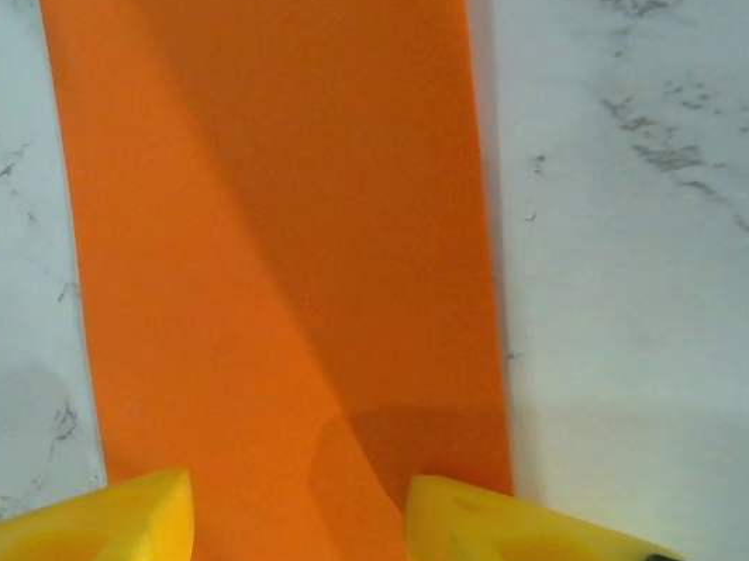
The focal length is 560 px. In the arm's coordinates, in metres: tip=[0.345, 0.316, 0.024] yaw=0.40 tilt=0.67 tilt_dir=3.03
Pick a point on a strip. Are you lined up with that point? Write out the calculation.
Strip: pixel (272, 227)
Spot straight below the gripper: (336, 477)
Gap right in the picture ≈ -0.013 m
Gap up in the picture ≈ 0.046 m
Picture right, in the arm's axes = (cos(yaw), sin(yaw)) = (cos(0.40), sin(0.40)) = (0.921, 0.389)
Picture up, in the arm's axes = (-sin(yaw), cos(yaw)) = (-0.389, 0.921)
Move = gap right × picture right + gap up × picture up = -0.013 × (0.921, 0.389) + 0.046 × (-0.389, 0.921) = (-0.030, 0.037) m
Goal = tip + move = (0.345, 0.316) + (-0.030, 0.037) = (0.315, 0.353) m
Distance to move = √((-0.030)² + 0.037²) = 0.048 m
Lined up (within 0.02 m)? 0.048 ≥ 0.02, so no
